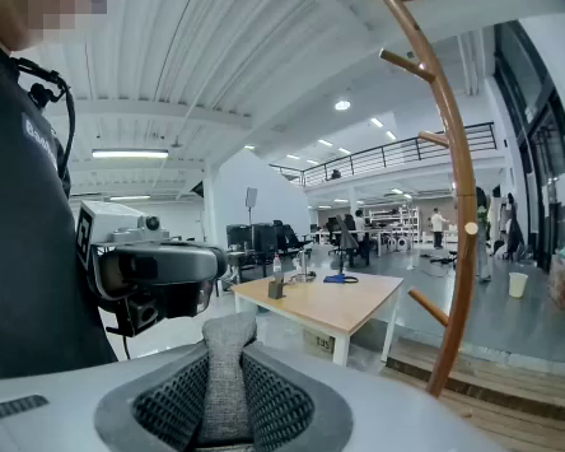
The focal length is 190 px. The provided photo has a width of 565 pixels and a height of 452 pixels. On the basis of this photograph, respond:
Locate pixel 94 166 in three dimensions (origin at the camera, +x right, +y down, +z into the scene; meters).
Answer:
(-3.549, -1.365, 2.622)

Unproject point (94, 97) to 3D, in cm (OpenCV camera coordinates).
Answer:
(-197.2, -160.7, 135.3)

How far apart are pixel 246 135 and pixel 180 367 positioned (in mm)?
3397

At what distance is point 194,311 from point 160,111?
108.68 inches

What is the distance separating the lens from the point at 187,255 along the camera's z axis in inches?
5.21

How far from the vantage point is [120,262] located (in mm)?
135

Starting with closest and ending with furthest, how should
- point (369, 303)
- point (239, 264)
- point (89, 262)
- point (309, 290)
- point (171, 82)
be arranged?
point (89, 262)
point (369, 303)
point (309, 290)
point (171, 82)
point (239, 264)

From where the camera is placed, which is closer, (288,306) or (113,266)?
(113,266)

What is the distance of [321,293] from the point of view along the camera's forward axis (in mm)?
1313

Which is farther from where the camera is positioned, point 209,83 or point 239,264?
point 239,264

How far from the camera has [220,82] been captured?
199.0 centimetres

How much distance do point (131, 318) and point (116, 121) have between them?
3.222 m

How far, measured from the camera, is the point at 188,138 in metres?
3.077

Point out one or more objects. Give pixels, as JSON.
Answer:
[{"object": "pole", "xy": [465, 206]}]

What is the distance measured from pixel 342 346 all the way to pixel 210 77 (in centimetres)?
255.6

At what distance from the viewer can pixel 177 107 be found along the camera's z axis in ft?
6.919

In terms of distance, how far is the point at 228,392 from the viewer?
7.5 centimetres

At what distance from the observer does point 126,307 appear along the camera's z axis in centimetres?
13.7
